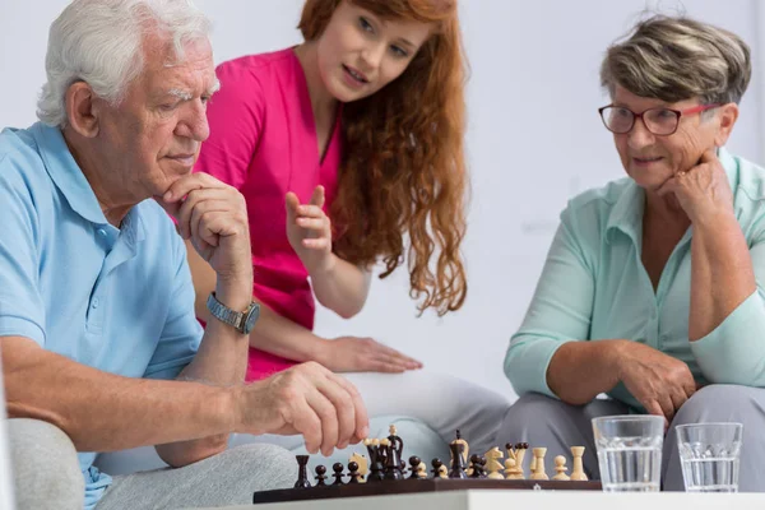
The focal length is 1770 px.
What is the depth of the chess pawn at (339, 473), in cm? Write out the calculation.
Edges: (338, 462), (338, 484)
Physical size ≈ 2.9 cm
Size in pixels = 484 − 462 = 22 px
Depth = focal length × physical size / size in pixels = 1770 × 2.9 / 22 = 233.3 cm
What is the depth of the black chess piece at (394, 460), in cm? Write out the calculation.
Edges: (393, 444), (392, 479)
Physical size ≈ 4.5 cm
Size in pixels = √((393 − 392)² + (479 − 444)²) = 35 px
Depth = focal length × physical size / size in pixels = 1770 × 4.5 / 35 = 227.6 cm
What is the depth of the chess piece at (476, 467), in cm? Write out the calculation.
Edges: (476, 454), (475, 478)
Physical size ≈ 3.1 cm
Size in pixels = √((476 − 475)² + (478 − 454)²) = 24 px
Depth = focal length × physical size / size in pixels = 1770 × 3.1 / 24 = 228.6 cm
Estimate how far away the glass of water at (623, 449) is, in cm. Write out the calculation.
Edges: (628, 414), (628, 492)
Physical size ≈ 9.5 cm
Size in pixels = 492 − 414 = 78 px
Depth = focal length × physical size / size in pixels = 1770 × 9.5 / 78 = 215.6 cm
